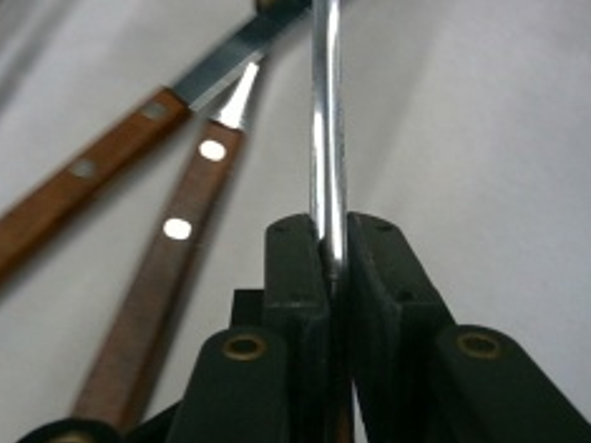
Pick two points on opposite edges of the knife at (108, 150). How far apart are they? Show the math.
True span: about 1.3 cm
Edge pixels: (98, 138), (125, 171)
Span in the image = sqrt((125 - 98)^2 + (171 - 138)^2) = 43 px
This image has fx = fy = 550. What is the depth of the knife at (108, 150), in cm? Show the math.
Depth = focal length * true span / span in the image = 550 * 1.3 / 43 = 16.6 cm
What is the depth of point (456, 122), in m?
0.184
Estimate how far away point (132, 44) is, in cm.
18.9
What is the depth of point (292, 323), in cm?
7.3
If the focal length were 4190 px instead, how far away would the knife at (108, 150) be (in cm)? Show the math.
Depth = focal length * true span / span in the image = 4190 * 1.3 / 43 = 126.7 cm
